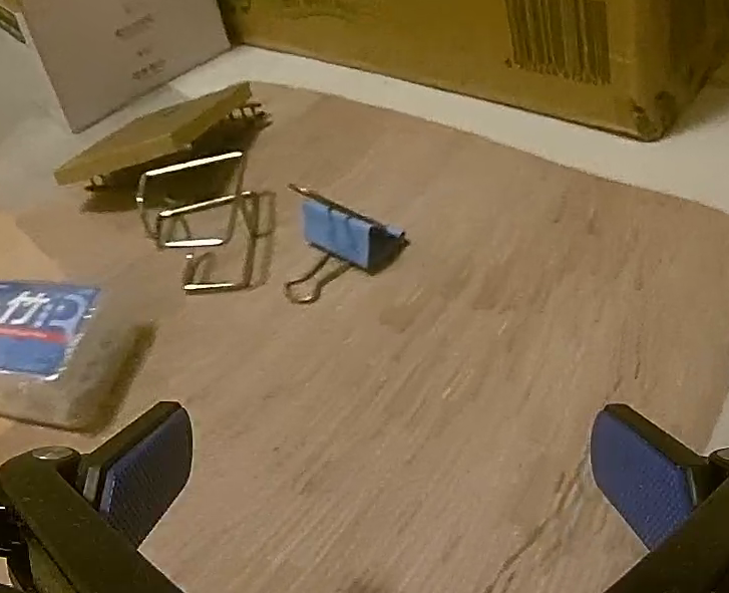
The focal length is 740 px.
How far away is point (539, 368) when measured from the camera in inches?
10.16

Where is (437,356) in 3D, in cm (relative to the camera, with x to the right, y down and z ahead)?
(2.7, 2.2, 27.4)

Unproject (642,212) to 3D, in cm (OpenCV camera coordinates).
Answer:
(11.7, -3.4, 30.1)

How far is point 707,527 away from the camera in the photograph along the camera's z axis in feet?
0.24

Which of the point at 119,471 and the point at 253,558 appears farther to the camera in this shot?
the point at 253,558

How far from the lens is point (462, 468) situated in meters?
0.24

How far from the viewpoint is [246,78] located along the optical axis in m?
0.48

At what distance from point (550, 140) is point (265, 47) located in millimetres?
241

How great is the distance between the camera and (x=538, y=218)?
316 mm

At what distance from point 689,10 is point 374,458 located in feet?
0.84

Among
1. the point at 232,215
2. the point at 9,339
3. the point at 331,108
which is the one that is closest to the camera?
the point at 9,339

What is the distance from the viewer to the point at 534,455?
0.767ft

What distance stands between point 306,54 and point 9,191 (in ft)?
0.70

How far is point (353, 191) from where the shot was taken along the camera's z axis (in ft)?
1.18

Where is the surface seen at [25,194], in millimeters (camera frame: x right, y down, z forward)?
(-210, -60, 428)

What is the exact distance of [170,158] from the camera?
40.3cm

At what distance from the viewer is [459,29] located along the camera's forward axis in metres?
0.37

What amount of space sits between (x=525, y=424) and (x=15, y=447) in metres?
0.20

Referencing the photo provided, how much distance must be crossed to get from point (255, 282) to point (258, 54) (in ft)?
0.78

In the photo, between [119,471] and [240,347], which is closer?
[119,471]

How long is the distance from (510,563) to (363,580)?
0.145 feet

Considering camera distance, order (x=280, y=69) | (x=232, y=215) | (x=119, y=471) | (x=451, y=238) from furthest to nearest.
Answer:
(x=280, y=69)
(x=232, y=215)
(x=451, y=238)
(x=119, y=471)

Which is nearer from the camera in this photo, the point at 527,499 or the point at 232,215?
the point at 527,499
